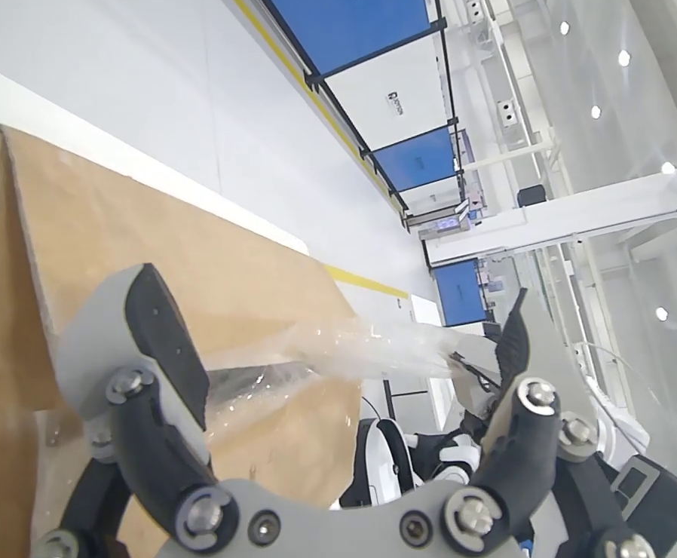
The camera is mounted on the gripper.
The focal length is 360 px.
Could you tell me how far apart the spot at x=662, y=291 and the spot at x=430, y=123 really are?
5.95 m.

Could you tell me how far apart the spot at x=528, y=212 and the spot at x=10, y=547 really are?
8.21 m.

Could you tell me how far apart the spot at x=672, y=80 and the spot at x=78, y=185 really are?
9.42 m.

